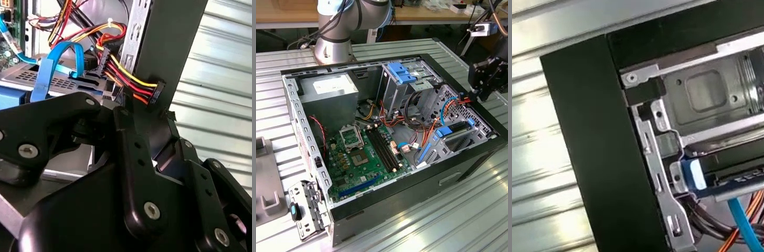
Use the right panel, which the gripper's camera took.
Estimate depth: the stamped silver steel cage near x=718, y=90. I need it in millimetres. 347 mm
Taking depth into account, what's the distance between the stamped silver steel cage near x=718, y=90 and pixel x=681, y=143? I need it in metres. 0.171 m
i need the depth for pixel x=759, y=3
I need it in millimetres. 173 mm
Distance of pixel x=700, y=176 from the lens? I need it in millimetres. 187 mm
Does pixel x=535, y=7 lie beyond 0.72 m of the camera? No
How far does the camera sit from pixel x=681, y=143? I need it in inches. 7.5 in
